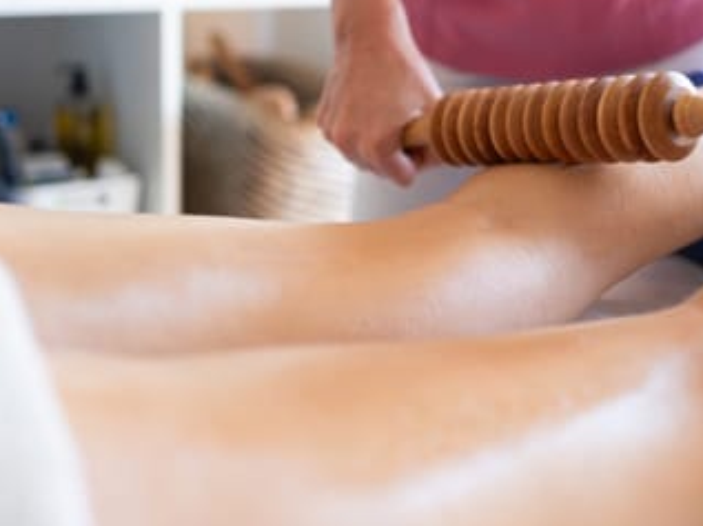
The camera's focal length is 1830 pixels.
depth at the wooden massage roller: 1.45m
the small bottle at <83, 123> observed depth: 2.59m
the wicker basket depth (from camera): 2.52m
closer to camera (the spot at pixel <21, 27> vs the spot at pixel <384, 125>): the spot at pixel <384, 125>
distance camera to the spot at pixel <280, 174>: 2.51m
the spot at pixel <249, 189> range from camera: 2.55m
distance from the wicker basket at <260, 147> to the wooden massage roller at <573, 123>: 1.15m
